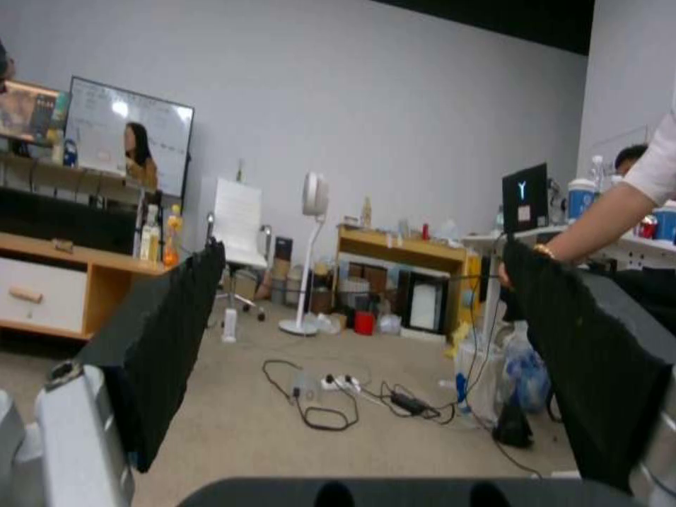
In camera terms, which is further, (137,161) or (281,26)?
(281,26)

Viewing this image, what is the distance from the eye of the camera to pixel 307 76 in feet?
15.209

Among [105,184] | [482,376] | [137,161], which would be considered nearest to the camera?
[482,376]

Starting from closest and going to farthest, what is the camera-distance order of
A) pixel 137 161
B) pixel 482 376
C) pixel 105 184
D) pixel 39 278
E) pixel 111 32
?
pixel 39 278, pixel 482 376, pixel 105 184, pixel 137 161, pixel 111 32

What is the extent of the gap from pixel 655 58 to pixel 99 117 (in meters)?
5.813

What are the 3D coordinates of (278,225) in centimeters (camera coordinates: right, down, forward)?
(-78.6, -27.3, 460.5)

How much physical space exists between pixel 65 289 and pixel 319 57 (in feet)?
13.017

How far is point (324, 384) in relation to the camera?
1.786 metres

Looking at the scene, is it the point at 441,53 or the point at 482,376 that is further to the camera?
the point at 441,53

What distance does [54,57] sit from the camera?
14.363 ft

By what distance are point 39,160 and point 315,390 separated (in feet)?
8.281

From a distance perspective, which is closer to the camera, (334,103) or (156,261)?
(156,261)

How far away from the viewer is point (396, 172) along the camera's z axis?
15.488ft

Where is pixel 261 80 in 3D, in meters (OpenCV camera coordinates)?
(-1.021, -1.721, 4.591)

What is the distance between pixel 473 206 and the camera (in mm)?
4795

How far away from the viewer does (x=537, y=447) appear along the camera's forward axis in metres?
1.600

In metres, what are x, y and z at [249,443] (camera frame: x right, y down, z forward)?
(-0.308, 0.500, 1.201)

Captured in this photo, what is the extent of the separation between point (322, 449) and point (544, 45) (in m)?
5.423

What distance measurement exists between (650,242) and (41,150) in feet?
12.315

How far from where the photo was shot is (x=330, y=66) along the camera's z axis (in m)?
4.657

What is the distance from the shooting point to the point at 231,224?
3.197 meters

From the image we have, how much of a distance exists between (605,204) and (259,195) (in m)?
2.911

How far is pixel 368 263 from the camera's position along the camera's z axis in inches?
180.02
